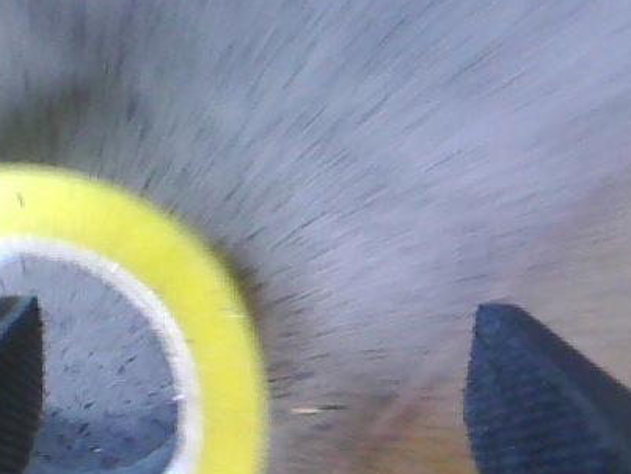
distance from the spot at pixel (623, 126) to the spot at pixel (601, 165) (mm): 12
measured depth of the spot at pixel (394, 441) (mm): 219
distance camera to the spot at pixel (438, 297) (mm): 218
the spot at pixel (601, 165) camera distance (mm): 216
the spot at pixel (379, 281) depth value (mm): 218
the spot at pixel (474, 223) range from camera (mm): 218
the spot at pixel (455, 294) / the spot at pixel (438, 297) distance (mm): 5
